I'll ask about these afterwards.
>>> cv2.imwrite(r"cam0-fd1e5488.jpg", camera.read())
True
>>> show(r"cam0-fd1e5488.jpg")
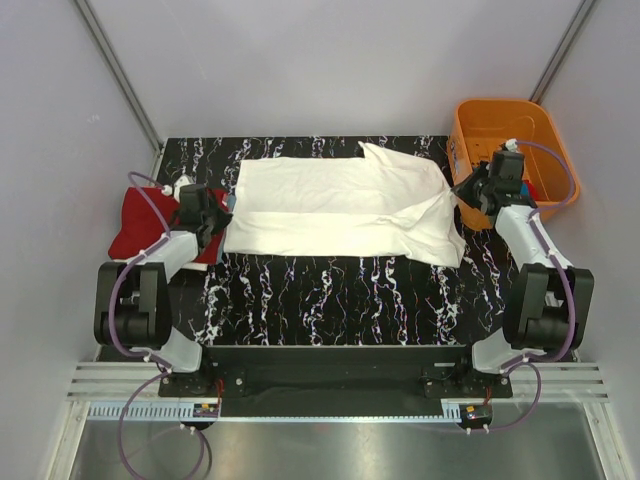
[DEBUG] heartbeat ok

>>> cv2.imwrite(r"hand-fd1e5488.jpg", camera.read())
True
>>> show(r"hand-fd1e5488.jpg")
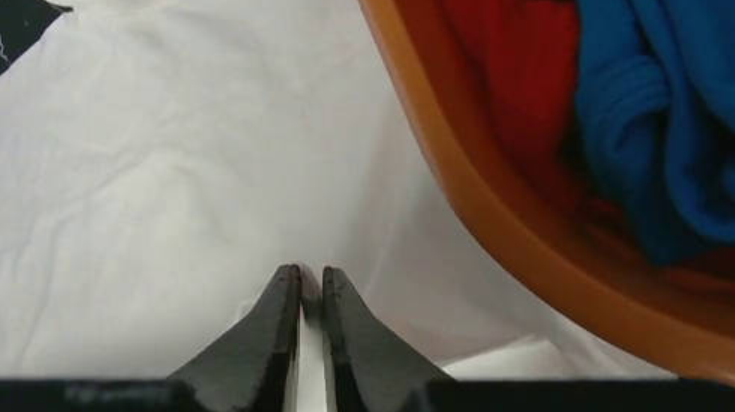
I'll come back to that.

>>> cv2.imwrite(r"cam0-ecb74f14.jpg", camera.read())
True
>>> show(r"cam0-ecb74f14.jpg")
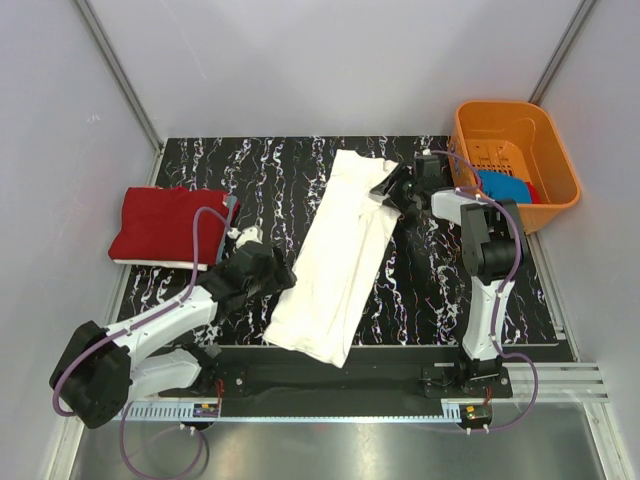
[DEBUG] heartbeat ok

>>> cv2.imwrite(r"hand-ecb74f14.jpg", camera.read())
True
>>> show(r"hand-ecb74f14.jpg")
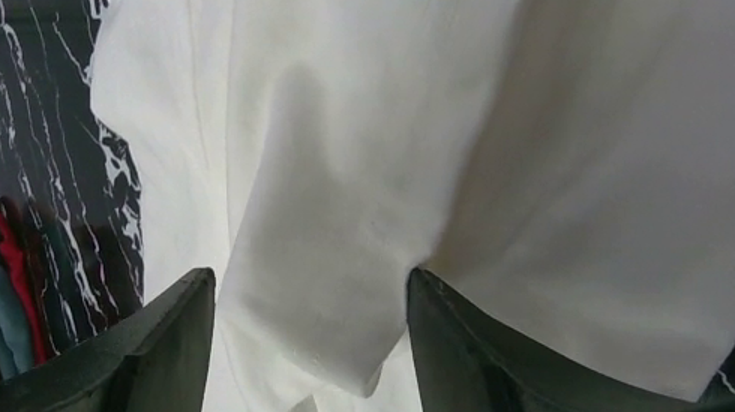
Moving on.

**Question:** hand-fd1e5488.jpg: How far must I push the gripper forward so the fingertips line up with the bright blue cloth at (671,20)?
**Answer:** 0.6 inches

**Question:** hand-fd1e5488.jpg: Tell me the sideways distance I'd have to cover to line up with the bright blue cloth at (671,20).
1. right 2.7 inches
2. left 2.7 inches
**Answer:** 1

